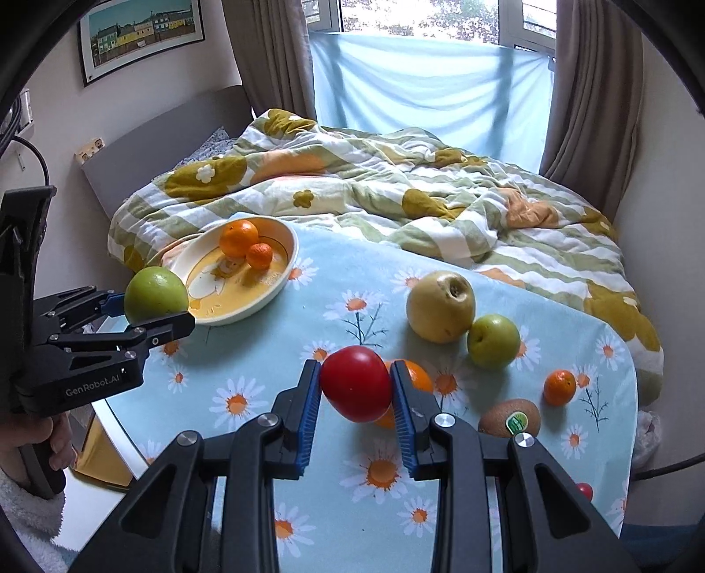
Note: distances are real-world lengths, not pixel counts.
The spot at pixel (361, 173) and the spot at pixel (261, 433) sit about 917mm from each other.
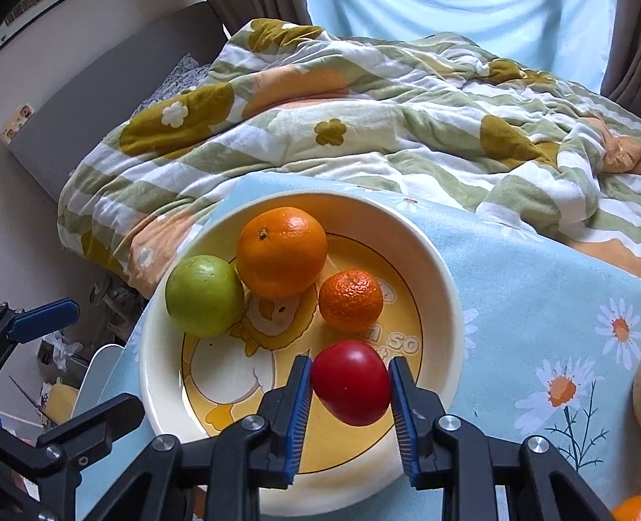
The spot at pixel (479, 273) and the spot at pixel (305, 305) sit about 118mm from each other.
